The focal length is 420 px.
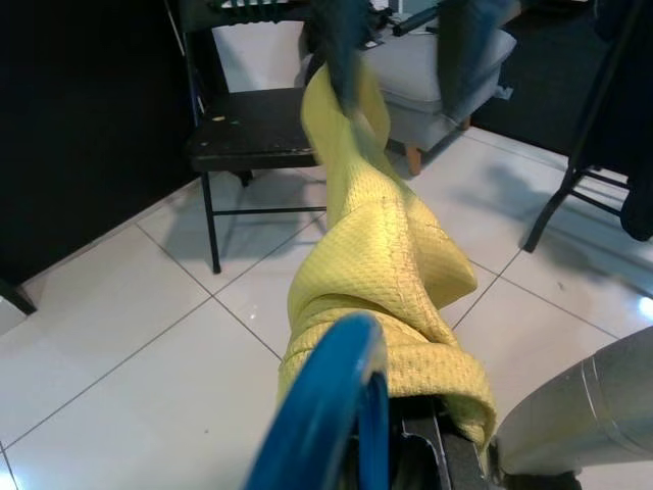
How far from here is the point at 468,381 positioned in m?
0.07

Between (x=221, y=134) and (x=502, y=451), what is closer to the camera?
(x=502, y=451)

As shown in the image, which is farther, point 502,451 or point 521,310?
point 521,310

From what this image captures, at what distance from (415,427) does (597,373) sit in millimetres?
374

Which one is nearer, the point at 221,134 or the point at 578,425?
the point at 578,425

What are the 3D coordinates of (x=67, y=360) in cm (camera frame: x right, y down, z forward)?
(-60.5, 27.4, 96.1)

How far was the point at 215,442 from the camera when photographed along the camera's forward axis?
816mm

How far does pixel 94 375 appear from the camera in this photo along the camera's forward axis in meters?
0.93

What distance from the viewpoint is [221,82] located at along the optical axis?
47.10 inches

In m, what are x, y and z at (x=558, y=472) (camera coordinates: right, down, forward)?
(0.250, 0.246, 0.440)

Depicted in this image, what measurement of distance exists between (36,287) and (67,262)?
0.10 meters

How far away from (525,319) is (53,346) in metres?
1.13

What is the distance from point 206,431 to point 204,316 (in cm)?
27.2

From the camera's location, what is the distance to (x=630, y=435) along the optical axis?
1.096ft

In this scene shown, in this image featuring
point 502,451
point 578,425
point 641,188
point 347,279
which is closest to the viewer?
point 347,279

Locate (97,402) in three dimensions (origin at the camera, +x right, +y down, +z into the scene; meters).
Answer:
(-0.496, 0.344, 0.888)

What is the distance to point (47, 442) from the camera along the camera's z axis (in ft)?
2.77

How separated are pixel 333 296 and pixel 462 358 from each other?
3.9 centimetres

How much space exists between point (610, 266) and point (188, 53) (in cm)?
124.8

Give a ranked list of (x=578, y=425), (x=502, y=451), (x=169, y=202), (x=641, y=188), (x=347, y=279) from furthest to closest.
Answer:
(x=169, y=202)
(x=641, y=188)
(x=502, y=451)
(x=578, y=425)
(x=347, y=279)

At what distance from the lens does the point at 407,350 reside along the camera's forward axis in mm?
75

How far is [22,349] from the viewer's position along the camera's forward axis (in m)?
0.99

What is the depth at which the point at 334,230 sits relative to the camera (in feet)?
0.38
